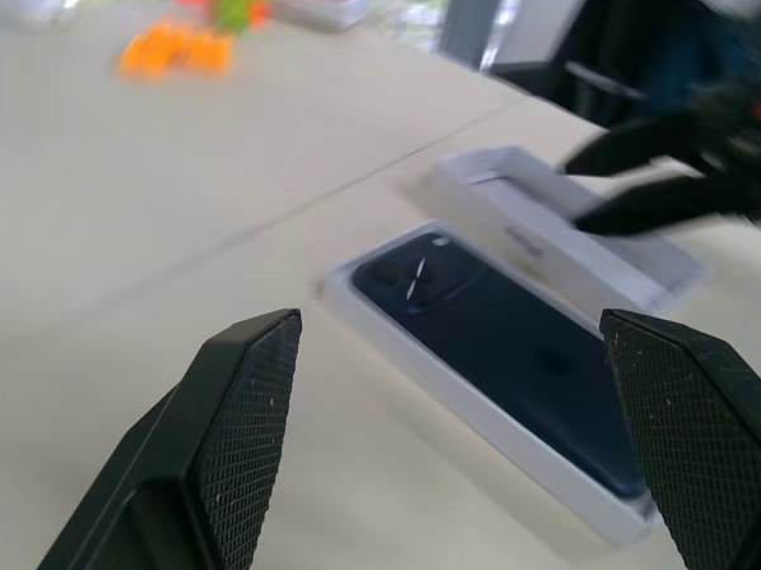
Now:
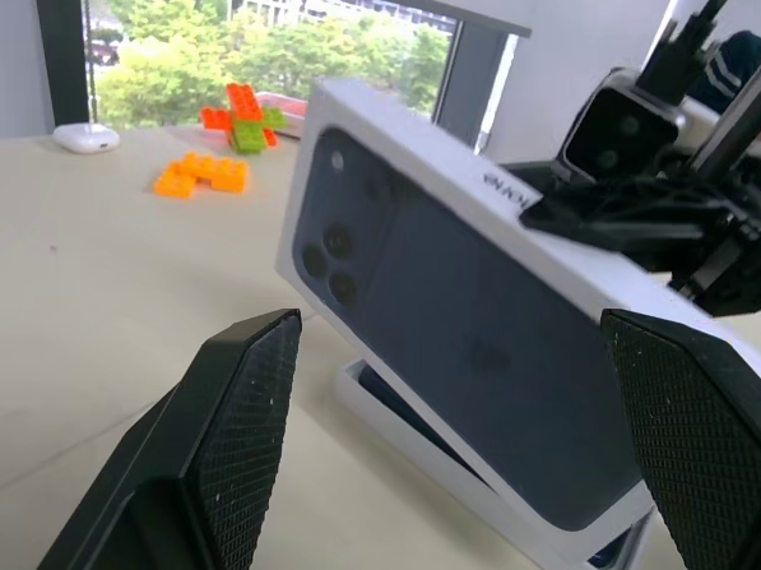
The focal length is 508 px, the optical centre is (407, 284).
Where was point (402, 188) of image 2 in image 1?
moved
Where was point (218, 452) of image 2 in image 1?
on the gripper
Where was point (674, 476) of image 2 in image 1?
on the gripper
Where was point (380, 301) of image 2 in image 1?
moved
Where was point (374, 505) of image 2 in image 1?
[364, 429]
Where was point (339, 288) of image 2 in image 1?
moved
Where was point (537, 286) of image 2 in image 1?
moved
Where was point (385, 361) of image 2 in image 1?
moved
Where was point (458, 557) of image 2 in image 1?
[460, 489]
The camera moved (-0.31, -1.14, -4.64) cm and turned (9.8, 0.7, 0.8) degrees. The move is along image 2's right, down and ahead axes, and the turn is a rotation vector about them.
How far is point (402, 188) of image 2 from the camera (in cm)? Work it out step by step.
Same point in image 1: it moved, so can't triangulate
Depth ≈ 17.8 cm
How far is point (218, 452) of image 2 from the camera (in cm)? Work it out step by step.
Same point in image 1: it moves with the camera, so can't triangulate
Depth ≈ 6.3 cm
